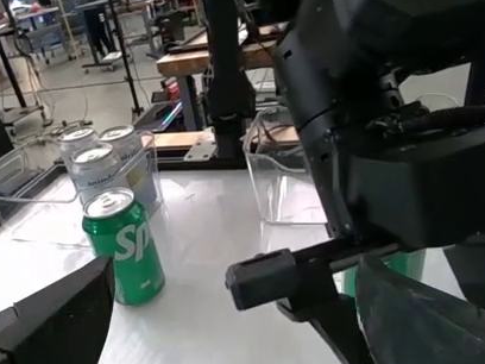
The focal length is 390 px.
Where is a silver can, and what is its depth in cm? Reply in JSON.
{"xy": [81, 137], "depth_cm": 56.6}
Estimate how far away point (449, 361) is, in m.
0.07
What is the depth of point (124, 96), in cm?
419.3
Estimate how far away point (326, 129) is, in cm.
19.0
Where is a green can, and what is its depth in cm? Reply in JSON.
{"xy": [115, 223], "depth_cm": 37.2}
